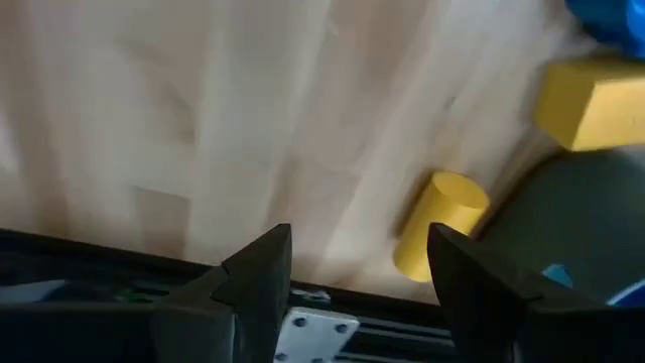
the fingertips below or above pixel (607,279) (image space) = Above
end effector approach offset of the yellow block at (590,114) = 0.03 m
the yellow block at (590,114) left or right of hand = Right
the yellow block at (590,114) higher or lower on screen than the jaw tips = Higher
